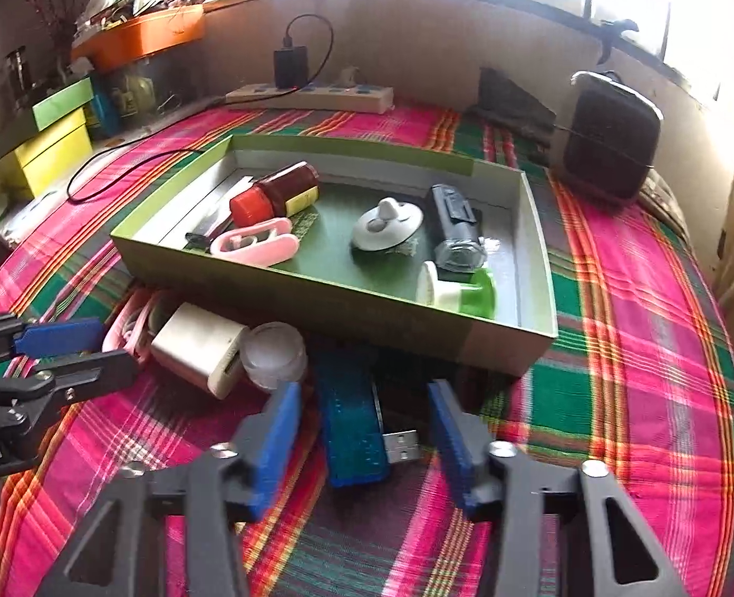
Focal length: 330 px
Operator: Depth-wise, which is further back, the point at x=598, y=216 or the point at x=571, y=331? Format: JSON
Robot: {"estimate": "point at x=598, y=216"}
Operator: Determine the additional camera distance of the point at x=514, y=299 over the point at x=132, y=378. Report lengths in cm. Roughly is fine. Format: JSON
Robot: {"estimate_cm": 6}
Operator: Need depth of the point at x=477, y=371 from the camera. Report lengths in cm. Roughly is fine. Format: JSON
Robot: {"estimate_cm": 14}
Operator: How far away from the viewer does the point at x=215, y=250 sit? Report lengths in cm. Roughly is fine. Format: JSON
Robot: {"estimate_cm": 16}
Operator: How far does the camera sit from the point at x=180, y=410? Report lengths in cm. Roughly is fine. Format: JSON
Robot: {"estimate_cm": 12}
